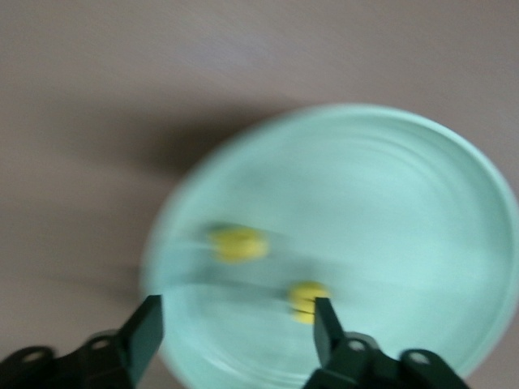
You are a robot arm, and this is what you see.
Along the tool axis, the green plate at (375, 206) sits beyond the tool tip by 0.7 in.
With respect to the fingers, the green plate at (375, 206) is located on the right.
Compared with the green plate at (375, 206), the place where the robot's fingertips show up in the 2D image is lower.
